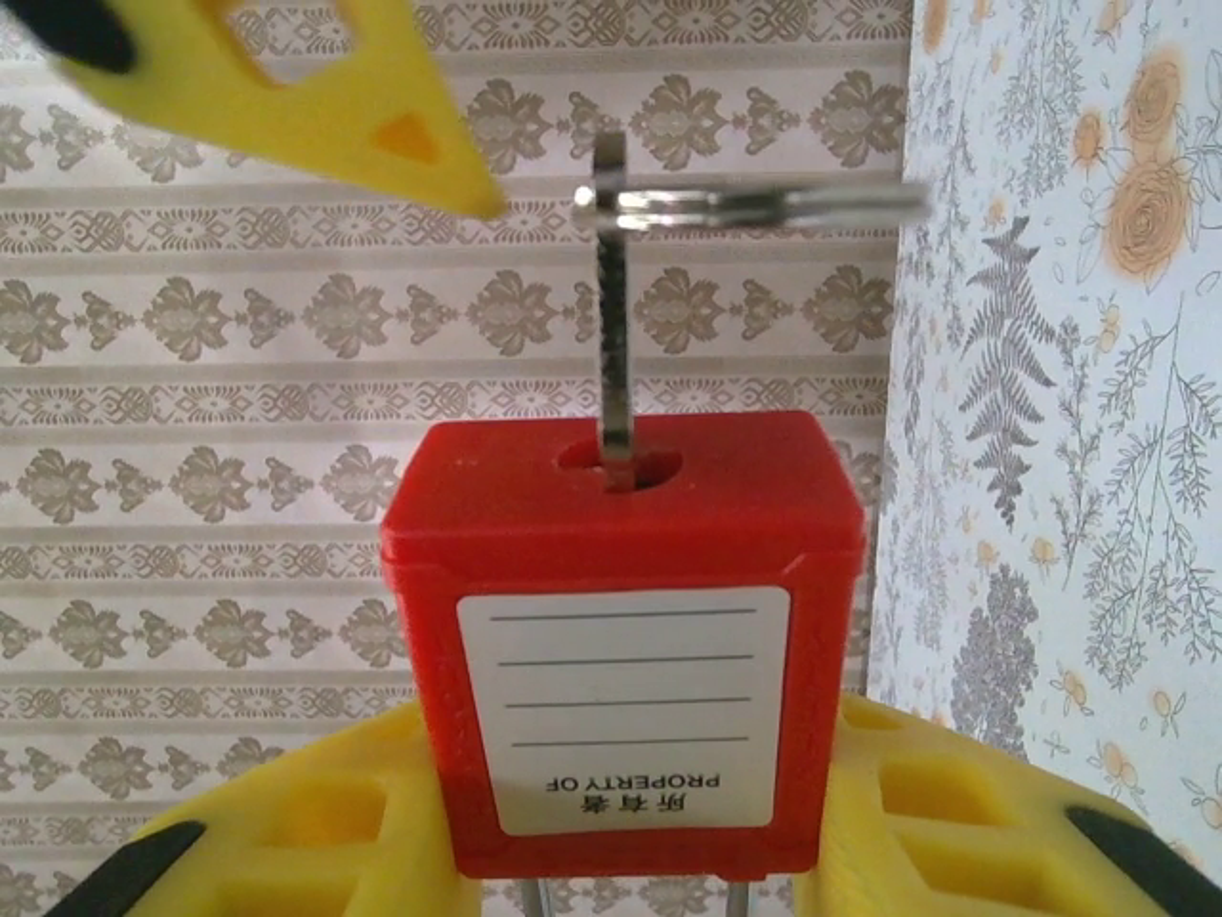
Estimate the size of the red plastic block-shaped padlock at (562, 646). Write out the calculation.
Real size ≈ 3.6 cm
Opposite edges: (409, 646), (842, 646)
Size in pixels = 842 - 409 = 433 px
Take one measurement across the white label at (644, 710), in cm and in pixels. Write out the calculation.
Real size ≈ 2.6 cm
Opposite edges: (479, 717), (779, 706)
Size in pixels = √((779 - 479)² + (717 - 706)²) = 300 px
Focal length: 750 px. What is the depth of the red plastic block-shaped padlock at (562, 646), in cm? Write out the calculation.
Depth = focal length · real size / size in pixels = 750 · 3.6 / 433 = 6.2 cm
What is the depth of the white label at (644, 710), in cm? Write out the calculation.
Depth = focal length · real size / size in pixels = 750 · 2.6 / 300 = 6.5 cm
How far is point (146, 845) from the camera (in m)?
0.06
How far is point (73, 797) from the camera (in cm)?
72.8
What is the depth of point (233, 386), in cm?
62.4
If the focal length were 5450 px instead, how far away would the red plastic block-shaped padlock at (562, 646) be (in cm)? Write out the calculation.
Depth = focal length · real size / size in pixels = 5450 · 3.6 / 433 = 45.3 cm
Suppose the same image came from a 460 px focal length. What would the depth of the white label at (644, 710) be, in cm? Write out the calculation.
Depth = focal length · real size / size in pixels = 460 · 2.6 / 300 = 4.0 cm
